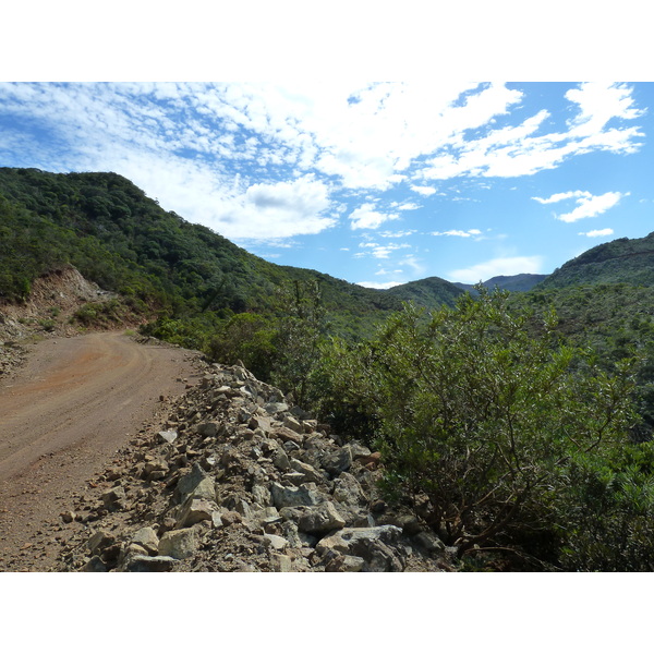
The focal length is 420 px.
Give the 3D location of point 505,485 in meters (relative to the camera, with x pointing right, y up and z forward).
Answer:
(2.06, -1.83, 4.86)

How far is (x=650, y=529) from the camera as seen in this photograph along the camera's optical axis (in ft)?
11.5

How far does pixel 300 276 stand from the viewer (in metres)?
72.3

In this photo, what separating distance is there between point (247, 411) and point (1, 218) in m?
34.3

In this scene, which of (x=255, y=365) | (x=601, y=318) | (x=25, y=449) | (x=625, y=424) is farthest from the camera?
(x=601, y=318)

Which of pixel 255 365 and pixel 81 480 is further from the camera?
pixel 255 365

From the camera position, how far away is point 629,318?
30.4 metres

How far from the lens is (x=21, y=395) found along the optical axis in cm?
1057

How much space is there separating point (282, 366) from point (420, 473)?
263 inches

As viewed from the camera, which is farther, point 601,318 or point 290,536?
point 601,318

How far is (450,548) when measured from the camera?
17.1 ft

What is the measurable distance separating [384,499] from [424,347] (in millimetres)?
2147

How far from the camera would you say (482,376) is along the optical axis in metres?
4.57

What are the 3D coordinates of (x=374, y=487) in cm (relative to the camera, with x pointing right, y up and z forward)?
(68, -232, 607)

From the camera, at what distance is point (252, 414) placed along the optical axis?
24.6 feet

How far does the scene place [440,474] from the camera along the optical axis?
5582 millimetres

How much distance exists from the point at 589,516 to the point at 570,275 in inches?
3102

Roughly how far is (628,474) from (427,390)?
88.7 inches

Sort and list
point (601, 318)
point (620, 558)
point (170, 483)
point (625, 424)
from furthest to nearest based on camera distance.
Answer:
1. point (601, 318)
2. point (170, 483)
3. point (625, 424)
4. point (620, 558)

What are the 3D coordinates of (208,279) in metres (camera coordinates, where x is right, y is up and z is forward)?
(-14.65, 5.88, 52.09)

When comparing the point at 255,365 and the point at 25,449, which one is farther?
the point at 255,365

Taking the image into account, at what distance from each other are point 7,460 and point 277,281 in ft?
186

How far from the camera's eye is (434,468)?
18.2 feet
